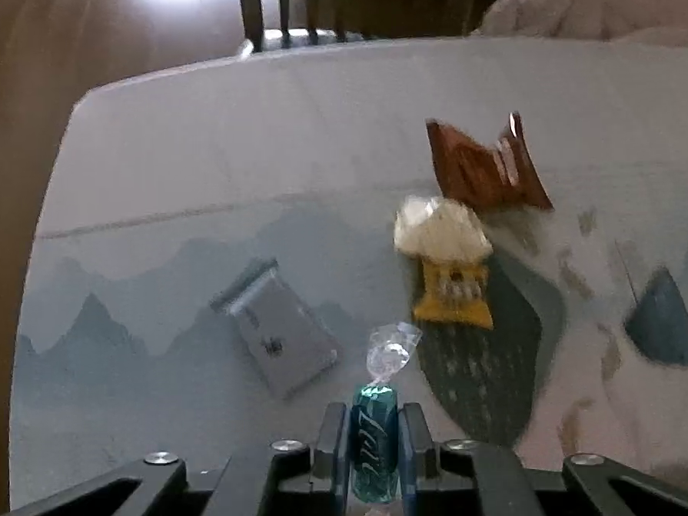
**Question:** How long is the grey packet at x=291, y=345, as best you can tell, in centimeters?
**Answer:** 8.9

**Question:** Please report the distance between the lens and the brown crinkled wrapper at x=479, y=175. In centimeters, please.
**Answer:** 45.0

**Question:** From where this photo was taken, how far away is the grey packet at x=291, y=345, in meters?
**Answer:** 0.398

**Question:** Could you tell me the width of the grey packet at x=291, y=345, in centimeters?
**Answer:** 5.1

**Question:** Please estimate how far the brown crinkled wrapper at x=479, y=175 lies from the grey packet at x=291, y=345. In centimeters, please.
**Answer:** 19.8

